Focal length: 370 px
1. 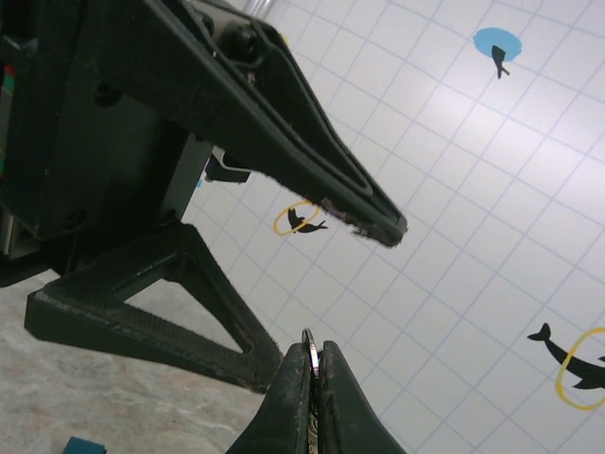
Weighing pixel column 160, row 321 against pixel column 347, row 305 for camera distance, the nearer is pixel column 160, row 321.
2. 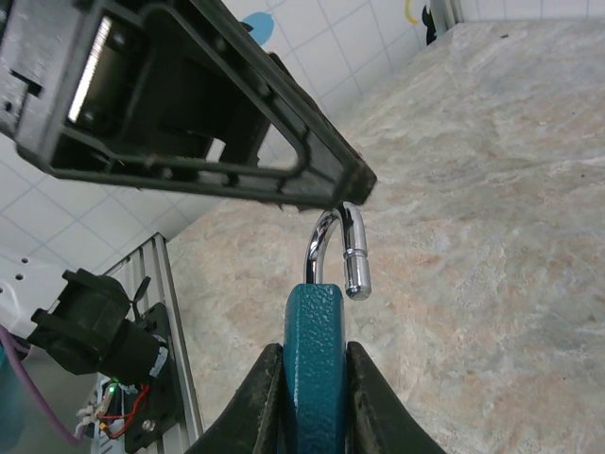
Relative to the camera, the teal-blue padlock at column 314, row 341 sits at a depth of 8 centimeters.
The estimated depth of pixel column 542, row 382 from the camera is 25 centimeters.
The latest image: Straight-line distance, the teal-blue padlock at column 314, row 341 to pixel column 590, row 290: 29 centimeters.
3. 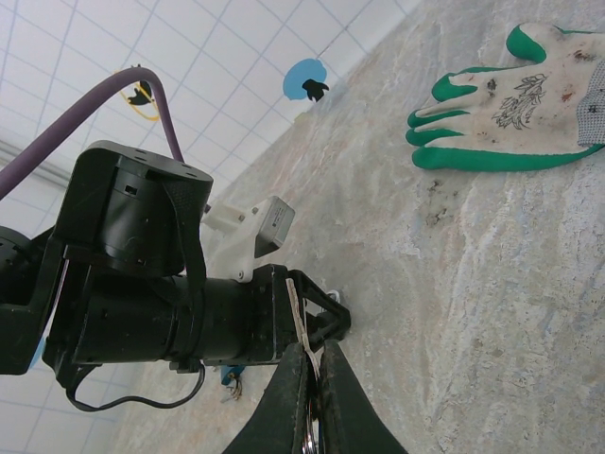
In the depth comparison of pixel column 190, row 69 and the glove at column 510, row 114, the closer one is the glove at column 510, row 114.
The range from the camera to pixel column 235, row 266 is 28 centimeters.
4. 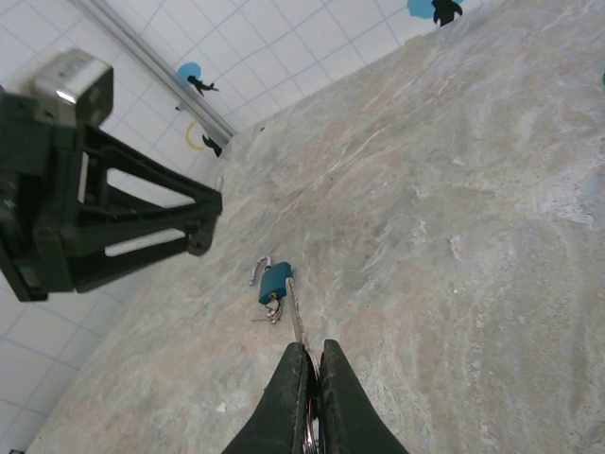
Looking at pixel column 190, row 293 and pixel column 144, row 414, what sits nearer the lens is pixel column 144, row 414.
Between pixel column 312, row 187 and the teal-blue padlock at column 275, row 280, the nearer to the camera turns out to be the teal-blue padlock at column 275, row 280.
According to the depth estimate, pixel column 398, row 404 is 23 centimeters from the camera.
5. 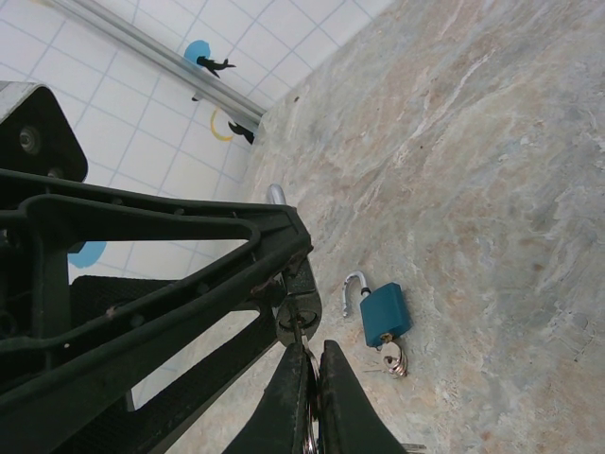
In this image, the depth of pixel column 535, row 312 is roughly 19 centimeters.
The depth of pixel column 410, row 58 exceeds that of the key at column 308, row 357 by 31 centimeters.
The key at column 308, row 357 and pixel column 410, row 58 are 39 centimeters apart.
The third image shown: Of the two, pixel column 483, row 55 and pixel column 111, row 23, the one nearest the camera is pixel column 483, row 55.
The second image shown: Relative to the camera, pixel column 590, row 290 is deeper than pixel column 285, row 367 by 20 centimeters.
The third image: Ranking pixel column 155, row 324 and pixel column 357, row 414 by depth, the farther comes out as pixel column 155, row 324.
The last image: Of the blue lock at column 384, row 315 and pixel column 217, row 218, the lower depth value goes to pixel column 217, row 218.
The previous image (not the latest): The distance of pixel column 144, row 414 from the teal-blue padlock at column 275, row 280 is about 22 centimeters.
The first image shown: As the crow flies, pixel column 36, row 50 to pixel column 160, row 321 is 8 centimeters.
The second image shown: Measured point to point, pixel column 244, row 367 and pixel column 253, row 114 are 30 centimeters apart.
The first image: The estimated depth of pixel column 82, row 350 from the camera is 47 centimeters.
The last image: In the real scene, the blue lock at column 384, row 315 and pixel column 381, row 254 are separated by 6 centimeters, point to point.
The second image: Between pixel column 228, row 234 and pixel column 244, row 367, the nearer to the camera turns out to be pixel column 244, row 367.
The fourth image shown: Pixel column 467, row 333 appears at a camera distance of 23 centimeters.
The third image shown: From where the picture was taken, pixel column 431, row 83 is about 39 centimeters away.
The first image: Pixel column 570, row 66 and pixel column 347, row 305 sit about 54 centimeters from each other.
